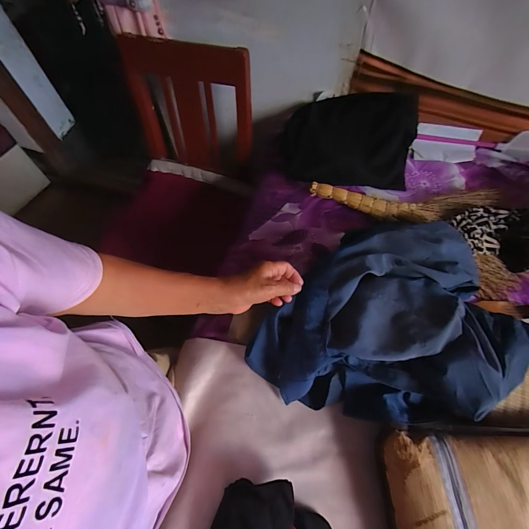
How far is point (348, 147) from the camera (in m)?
0.72
